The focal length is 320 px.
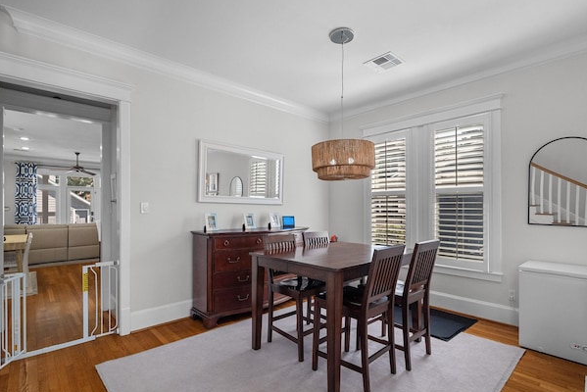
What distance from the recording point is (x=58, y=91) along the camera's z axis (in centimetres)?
279

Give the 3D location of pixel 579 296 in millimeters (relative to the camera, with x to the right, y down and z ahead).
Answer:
(2268, 796, 2489)

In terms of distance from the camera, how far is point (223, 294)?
330cm

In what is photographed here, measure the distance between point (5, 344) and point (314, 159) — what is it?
2.97 meters

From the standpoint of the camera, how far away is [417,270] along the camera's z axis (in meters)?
2.45

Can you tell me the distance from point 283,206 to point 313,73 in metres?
1.83

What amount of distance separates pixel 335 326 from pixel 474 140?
108 inches

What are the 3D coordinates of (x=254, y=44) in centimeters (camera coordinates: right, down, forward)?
(-37, -142, 299)

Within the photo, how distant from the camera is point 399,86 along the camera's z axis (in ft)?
13.0

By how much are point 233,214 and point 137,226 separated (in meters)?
1.15

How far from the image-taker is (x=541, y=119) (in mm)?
3108

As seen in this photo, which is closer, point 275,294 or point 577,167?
point 577,167

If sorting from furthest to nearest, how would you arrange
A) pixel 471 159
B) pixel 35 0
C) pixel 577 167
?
pixel 471 159 → pixel 577 167 → pixel 35 0

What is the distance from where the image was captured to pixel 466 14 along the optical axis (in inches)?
98.7

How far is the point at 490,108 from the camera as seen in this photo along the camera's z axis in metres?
3.44

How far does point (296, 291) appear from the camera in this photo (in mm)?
2559

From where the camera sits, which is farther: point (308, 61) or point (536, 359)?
point (308, 61)

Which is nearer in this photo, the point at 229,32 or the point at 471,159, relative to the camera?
the point at 229,32

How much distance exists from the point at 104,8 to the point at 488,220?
408 centimetres

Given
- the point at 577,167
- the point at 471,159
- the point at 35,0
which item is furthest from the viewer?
the point at 471,159

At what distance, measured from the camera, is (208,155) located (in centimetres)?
372

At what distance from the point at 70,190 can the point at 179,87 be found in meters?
8.41

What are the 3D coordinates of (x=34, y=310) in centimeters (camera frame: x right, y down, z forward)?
(-307, 135, 377)
